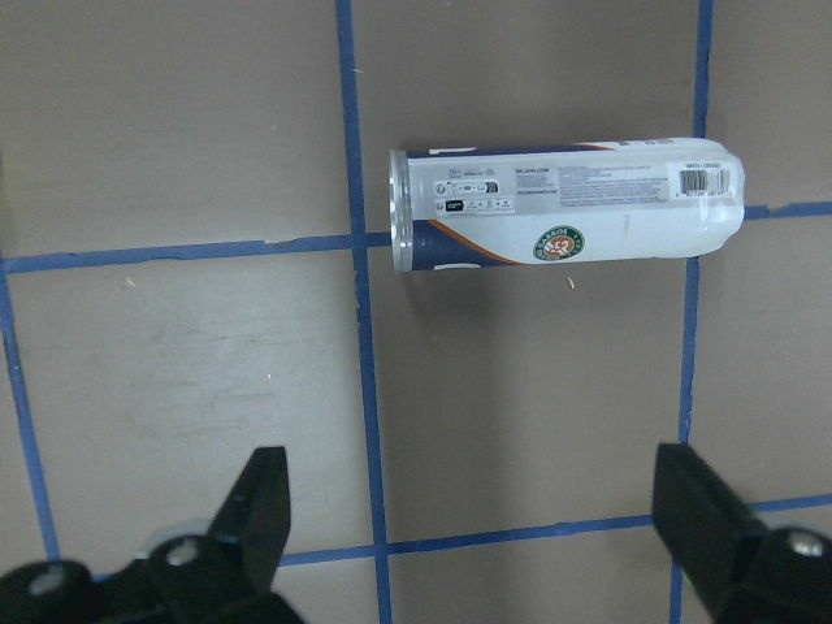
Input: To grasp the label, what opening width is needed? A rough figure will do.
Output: 2 cm
